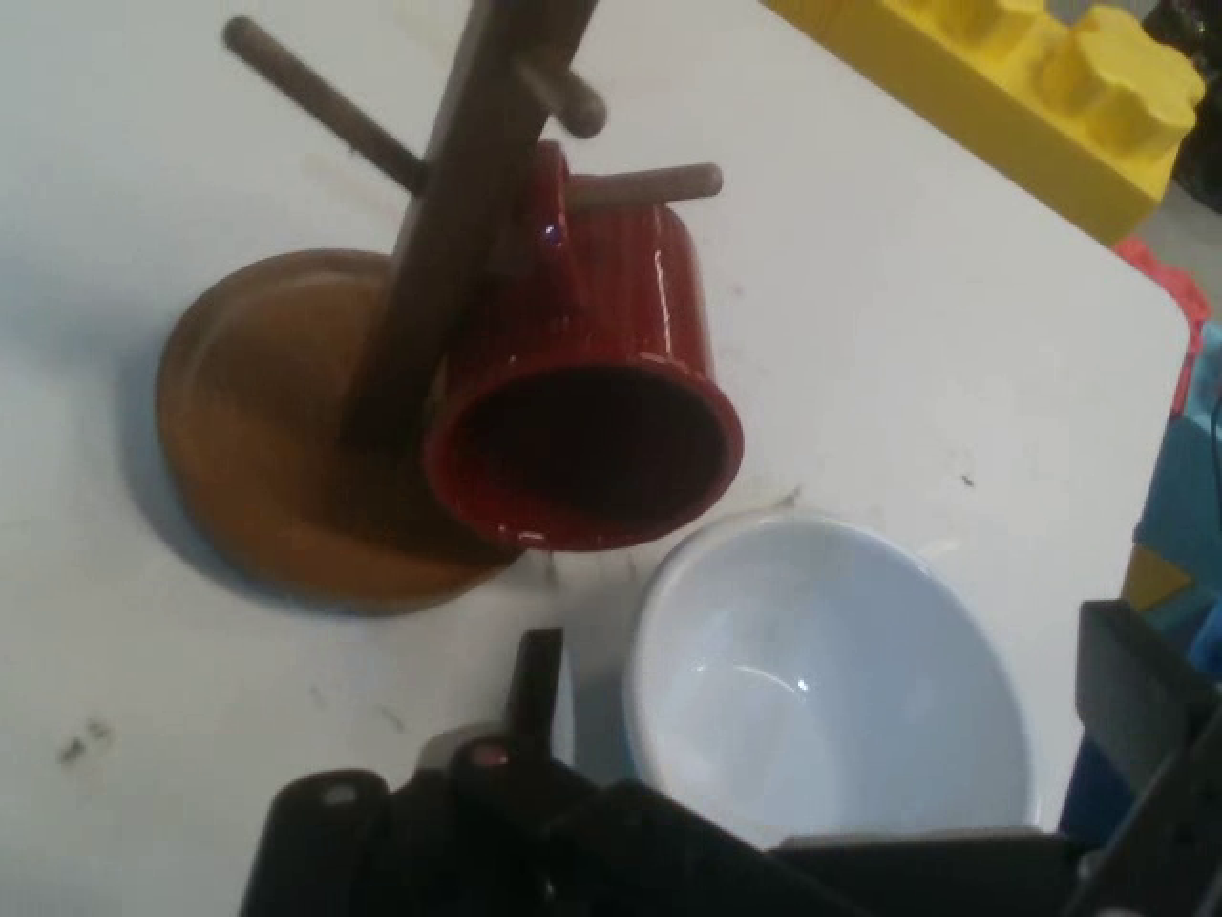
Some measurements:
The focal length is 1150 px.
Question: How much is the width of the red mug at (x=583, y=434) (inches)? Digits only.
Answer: 3.6

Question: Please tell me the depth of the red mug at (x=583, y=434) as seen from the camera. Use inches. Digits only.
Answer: 16.3

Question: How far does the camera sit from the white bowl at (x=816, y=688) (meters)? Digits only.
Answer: 0.427

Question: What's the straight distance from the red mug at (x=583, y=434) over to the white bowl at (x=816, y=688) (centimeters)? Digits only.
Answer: 12.8

